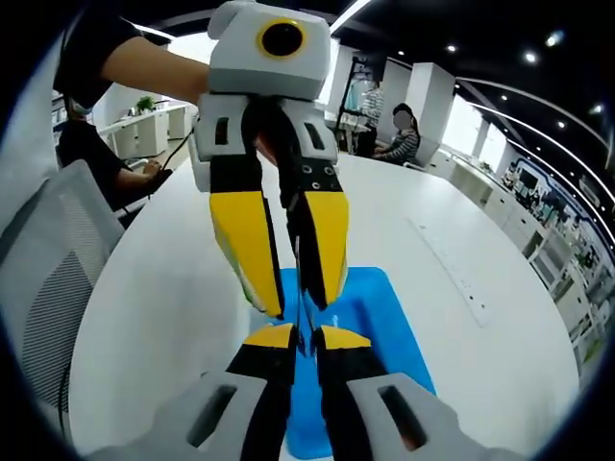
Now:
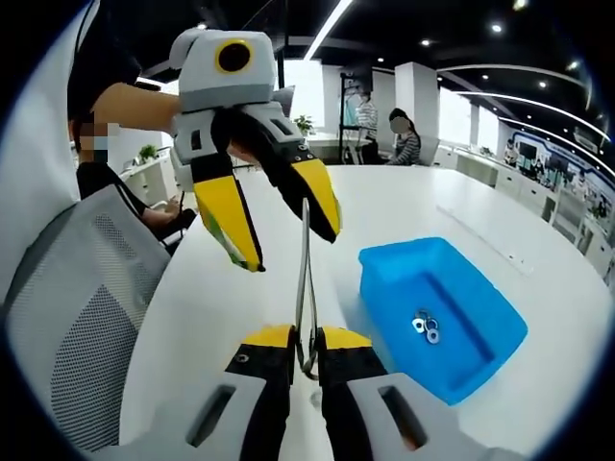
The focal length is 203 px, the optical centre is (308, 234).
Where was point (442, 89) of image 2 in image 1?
[457, 97]
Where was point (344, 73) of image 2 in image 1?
[357, 57]
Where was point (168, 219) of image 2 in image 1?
[144, 180]
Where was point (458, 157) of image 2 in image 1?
[456, 165]
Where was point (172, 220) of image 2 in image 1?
[148, 181]
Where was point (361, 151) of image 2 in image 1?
[358, 137]
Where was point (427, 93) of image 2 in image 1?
[440, 97]
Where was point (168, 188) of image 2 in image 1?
[158, 142]
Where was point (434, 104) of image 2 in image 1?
[445, 109]
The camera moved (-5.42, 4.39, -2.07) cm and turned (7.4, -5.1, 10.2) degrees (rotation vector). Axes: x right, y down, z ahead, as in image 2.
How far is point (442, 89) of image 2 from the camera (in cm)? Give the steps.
Same point in image 1: (457, 97)
Lens distortion: too large to triangulate
Depth ≈ 328.4 cm
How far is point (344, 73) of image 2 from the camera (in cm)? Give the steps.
Same point in image 1: (357, 57)
Lens distortion: too large to triangulate
Depth ≈ 150.3 cm
